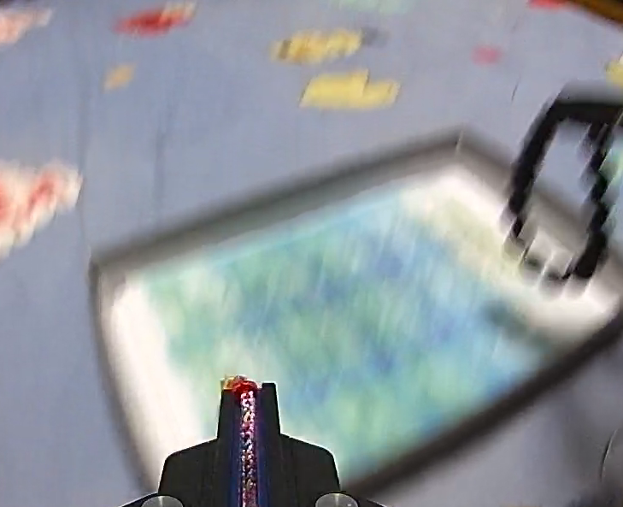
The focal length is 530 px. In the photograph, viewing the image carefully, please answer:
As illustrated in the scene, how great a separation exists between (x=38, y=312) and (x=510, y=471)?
29.3 centimetres

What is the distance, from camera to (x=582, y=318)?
0.298 meters

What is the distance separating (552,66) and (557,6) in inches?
13.66

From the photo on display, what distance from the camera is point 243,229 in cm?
34.3

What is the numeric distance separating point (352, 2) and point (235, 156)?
18.85 inches

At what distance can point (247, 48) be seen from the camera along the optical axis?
623mm

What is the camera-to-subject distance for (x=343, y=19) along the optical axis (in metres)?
0.707

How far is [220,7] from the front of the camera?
759mm

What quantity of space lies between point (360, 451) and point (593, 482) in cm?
12.7

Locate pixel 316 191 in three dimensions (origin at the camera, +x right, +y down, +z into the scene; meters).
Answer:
(0.004, -0.042, 0.358)

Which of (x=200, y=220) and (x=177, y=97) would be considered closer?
(x=200, y=220)

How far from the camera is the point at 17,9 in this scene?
0.825 m

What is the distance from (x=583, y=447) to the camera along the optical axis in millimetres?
239

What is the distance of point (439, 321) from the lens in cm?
30.2

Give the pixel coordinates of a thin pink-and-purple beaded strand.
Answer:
(248,463)

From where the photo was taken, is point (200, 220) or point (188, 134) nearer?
point (200, 220)

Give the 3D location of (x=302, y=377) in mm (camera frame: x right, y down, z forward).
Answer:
(-4, 65, 274)

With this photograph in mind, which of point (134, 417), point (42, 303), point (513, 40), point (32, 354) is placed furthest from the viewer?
point (513, 40)
